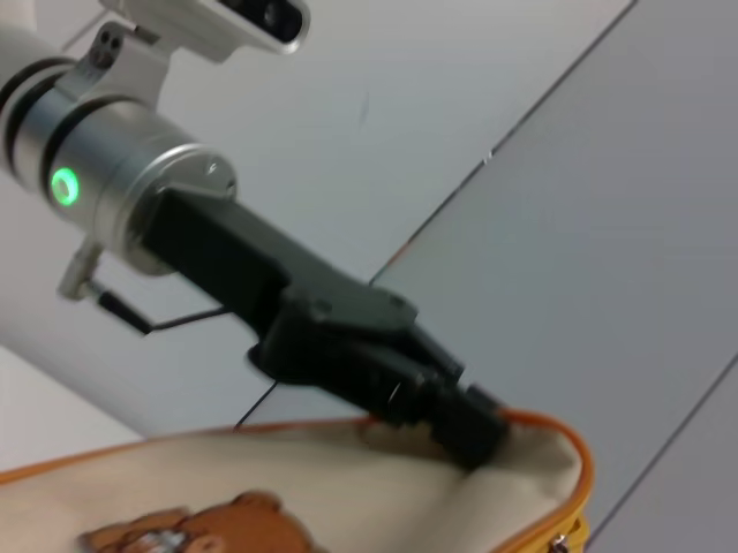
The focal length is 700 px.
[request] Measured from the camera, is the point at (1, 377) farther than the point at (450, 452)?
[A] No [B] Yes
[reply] B
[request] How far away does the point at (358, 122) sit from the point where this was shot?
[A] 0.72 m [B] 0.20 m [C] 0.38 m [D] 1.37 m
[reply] A
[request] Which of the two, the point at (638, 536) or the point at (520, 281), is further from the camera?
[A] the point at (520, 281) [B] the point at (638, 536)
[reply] A
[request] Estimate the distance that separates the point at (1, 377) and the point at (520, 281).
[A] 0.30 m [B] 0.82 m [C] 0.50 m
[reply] C
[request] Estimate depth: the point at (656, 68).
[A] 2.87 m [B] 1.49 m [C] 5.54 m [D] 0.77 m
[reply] D
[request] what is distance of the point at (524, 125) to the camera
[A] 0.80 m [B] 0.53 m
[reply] A
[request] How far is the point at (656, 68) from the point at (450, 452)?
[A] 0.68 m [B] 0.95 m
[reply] A
